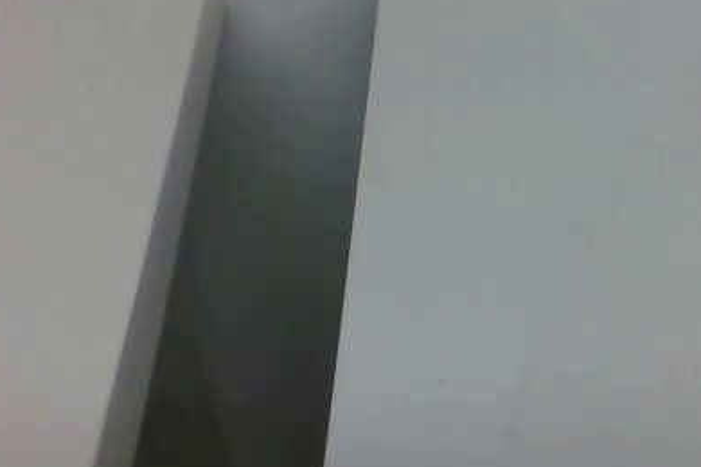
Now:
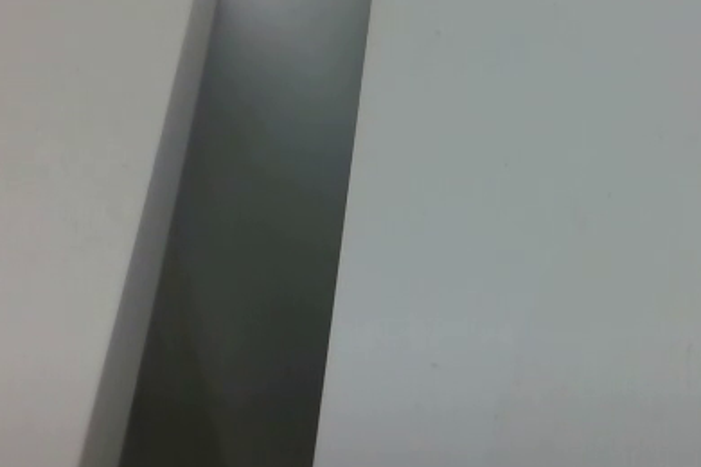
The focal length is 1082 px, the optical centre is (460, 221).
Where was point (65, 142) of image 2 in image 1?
[76, 160]
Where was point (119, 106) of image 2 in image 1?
[129, 124]
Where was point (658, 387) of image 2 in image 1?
[666, 397]
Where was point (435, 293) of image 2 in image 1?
[444, 306]
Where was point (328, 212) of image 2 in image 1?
[335, 226]
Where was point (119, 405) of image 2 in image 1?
[132, 419]
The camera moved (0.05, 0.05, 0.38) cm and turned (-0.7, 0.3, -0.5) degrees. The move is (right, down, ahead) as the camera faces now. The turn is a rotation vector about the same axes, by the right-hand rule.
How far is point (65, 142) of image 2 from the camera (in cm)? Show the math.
In image 1: (76, 160)
Lens distortion: small
Corrected for the turn = (76, 160) rotated by (0.7, -0.3, 0.5) degrees = (70, 143)
Disparity in x = 70 − 65 = 5 px, too small to triangulate
Depth by eye ≈ 42.5 cm
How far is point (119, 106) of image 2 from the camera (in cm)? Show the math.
In image 1: (129, 124)
Lens distortion: small
Corrected for the turn = (129, 124) rotated by (0.7, -0.3, 0.5) degrees = (123, 108)
Disparity in x = 123 − 119 = 4 px, too small to triangulate
Depth by eye ≈ 44.5 cm
